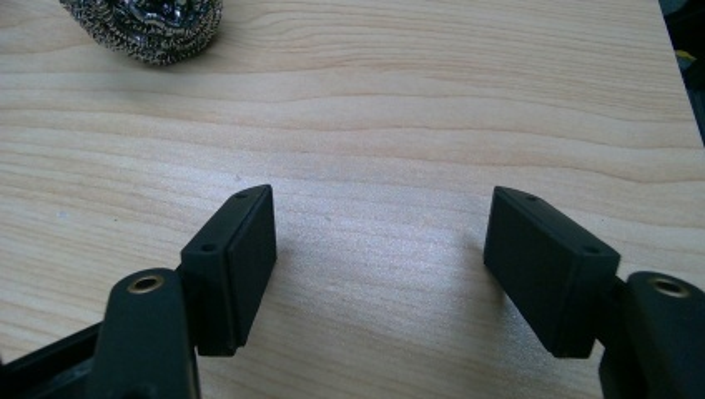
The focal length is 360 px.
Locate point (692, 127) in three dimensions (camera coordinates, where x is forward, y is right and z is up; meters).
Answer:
(0.134, 0.127, 0.027)

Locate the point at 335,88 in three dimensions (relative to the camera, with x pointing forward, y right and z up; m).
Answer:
(0.140, -0.007, 0.043)

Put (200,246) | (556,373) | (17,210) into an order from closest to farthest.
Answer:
(200,246) < (556,373) < (17,210)

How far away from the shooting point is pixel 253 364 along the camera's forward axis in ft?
0.310

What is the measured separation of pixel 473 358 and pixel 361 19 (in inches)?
5.55

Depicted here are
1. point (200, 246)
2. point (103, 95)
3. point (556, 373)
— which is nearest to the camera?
point (200, 246)

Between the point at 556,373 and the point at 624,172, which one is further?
the point at 624,172

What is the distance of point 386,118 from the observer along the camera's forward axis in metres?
0.134

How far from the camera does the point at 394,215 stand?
4.55 inches

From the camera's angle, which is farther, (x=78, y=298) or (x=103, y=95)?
(x=103, y=95)

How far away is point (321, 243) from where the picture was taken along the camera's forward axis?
0.363 feet

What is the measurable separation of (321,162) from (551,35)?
117mm

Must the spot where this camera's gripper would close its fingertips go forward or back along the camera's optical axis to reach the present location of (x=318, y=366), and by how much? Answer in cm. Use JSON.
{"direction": "back", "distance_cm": 1.8}

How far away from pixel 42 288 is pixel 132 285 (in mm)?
67

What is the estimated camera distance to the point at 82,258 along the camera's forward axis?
0.353ft

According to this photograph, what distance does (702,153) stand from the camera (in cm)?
12.8

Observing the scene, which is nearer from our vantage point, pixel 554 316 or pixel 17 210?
pixel 554 316

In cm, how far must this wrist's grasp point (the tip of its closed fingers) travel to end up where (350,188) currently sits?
1.6

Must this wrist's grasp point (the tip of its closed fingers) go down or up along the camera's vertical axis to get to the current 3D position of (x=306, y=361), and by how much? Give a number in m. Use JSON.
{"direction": "down", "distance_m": 0.036}

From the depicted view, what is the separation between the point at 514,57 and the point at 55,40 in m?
0.193

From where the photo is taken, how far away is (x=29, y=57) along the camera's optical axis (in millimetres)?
146

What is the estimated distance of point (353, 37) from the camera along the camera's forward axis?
0.506 ft

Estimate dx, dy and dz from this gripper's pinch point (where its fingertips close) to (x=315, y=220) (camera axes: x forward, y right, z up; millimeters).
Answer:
(2, -20, 0)

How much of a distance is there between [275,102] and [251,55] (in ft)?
0.092

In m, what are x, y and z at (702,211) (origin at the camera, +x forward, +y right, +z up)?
(0.117, 0.114, -0.004)

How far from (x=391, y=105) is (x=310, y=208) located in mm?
52

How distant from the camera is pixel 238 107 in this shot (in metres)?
0.135
